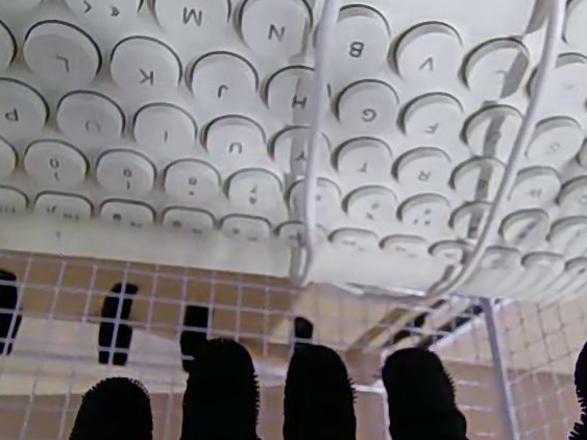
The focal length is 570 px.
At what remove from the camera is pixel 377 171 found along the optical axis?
0.169m

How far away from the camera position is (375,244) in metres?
0.199

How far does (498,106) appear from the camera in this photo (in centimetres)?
15.1

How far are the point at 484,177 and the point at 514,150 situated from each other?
0.065 feet

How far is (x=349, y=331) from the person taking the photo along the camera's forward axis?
1.374 feet

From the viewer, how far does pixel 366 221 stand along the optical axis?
19.0 centimetres

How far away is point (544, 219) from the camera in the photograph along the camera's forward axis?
184 mm

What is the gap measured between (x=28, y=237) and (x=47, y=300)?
8.07 inches

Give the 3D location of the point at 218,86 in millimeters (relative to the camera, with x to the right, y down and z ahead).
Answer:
(-18, -33, 147)

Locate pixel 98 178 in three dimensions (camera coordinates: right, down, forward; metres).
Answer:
(-0.056, -0.012, 0.173)

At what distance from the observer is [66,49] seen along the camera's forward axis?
140 mm

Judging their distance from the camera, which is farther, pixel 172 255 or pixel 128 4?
pixel 172 255

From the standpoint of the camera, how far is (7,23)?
0.451 ft

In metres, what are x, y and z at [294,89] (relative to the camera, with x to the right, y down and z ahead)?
(0.001, -0.033, 0.148)

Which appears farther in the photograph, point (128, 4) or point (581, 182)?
point (581, 182)

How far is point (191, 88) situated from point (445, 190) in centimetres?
8.3

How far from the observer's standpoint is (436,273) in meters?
0.215

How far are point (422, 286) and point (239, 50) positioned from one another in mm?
124

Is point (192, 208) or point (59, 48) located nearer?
point (59, 48)

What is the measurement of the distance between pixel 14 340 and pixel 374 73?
34.3 cm

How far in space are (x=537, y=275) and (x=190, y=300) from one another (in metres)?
0.236
